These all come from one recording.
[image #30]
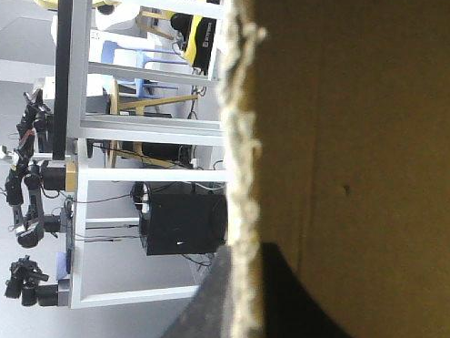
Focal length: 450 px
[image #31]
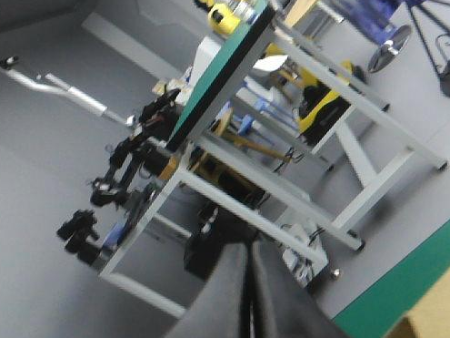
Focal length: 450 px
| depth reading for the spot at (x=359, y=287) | 213 cm. |
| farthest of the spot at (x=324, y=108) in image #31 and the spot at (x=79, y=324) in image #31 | The spot at (x=324, y=108) in image #31. |
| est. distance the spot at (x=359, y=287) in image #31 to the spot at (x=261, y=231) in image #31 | 60 cm. |
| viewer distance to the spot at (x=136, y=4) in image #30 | 176 cm. |
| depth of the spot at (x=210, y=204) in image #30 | 244 cm. |
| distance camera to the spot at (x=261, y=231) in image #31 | 247 cm. |
